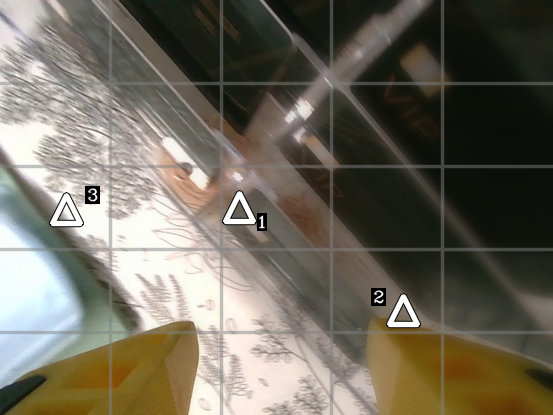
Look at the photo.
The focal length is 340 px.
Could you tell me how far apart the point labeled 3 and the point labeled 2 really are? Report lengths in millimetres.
152

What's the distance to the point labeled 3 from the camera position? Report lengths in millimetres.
138

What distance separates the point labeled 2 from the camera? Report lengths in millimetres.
152

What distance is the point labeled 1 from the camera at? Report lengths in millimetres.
144

